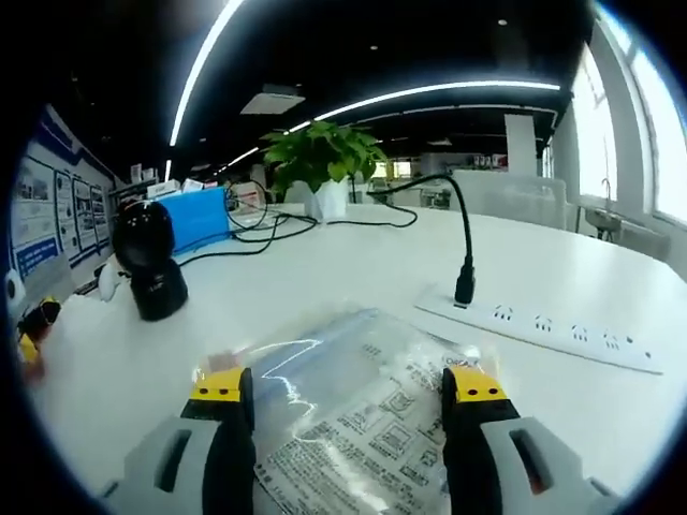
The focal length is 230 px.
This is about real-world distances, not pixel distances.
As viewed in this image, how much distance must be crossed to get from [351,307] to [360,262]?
11.8 cm

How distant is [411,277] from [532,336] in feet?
0.507

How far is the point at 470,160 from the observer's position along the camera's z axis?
4397 mm

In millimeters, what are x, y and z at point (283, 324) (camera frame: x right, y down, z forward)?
(-65, 53, 191)

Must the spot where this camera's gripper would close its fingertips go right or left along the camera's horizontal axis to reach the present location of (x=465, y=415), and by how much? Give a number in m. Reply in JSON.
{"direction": "right", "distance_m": 0.027}

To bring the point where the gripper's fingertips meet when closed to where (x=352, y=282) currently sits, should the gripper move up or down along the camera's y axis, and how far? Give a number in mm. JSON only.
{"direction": "up", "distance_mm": 35}

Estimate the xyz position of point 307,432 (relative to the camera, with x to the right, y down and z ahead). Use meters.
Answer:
(-0.022, 0.075, 0.080)

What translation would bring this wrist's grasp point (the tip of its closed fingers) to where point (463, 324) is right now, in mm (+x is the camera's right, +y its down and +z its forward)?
(77, -6, 44)

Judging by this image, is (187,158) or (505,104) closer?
(505,104)

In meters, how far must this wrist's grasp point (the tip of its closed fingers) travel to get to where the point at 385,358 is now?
0.007

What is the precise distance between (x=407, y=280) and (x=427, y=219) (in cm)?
37.3

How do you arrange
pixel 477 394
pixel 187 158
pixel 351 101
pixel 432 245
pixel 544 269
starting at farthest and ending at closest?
pixel 187 158, pixel 351 101, pixel 432 245, pixel 544 269, pixel 477 394

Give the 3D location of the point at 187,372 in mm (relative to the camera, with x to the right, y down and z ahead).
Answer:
(-131, 83, 125)

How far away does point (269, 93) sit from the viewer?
2643 millimetres

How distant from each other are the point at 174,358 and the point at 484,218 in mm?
731

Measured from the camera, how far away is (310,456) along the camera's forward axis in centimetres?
7.0

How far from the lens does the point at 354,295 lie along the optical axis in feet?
0.764

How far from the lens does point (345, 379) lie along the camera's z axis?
0.117 m

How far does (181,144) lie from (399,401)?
249.89 inches

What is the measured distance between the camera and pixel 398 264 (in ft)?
0.991

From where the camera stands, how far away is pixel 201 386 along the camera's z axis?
7.0 centimetres

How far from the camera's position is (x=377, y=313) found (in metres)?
0.189

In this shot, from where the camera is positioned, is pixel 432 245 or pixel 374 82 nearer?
pixel 432 245

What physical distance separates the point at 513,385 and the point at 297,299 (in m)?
0.209

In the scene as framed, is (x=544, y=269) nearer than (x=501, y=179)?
Yes

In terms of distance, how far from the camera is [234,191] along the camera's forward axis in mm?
1048

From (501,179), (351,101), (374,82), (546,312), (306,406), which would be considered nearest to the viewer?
(306,406)
